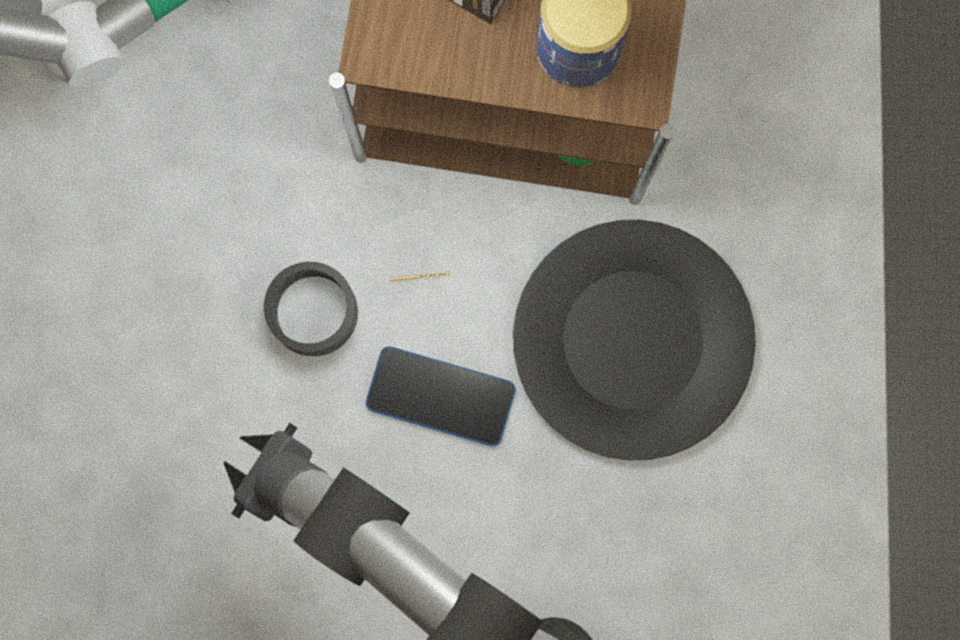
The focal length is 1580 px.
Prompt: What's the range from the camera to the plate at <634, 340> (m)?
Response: 1.65

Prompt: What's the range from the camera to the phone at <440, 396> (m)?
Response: 1.64

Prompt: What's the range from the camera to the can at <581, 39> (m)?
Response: 1.29

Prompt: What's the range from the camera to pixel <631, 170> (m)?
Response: 1.68

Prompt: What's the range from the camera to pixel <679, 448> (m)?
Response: 1.63

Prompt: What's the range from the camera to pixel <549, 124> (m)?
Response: 1.54

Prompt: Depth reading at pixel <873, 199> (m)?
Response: 1.68

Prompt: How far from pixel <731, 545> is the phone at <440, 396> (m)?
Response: 0.34

